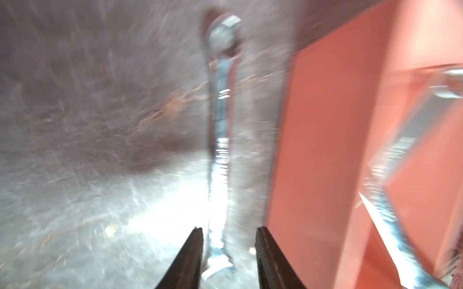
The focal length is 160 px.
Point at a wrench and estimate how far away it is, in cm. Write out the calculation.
Pixel: (222, 41)
Edge pixels: (219, 271), (223, 14)
Size in pixels = √((223 − 219)² + (271 − 14)²) = 257 px
Actual size ≈ 21.8 cm
Depth = focal length × actual size ÷ size in pixels = 160 × 21.8 ÷ 257 = 13.6 cm
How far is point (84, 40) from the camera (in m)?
0.099
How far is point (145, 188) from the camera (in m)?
0.127
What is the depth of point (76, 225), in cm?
11.5
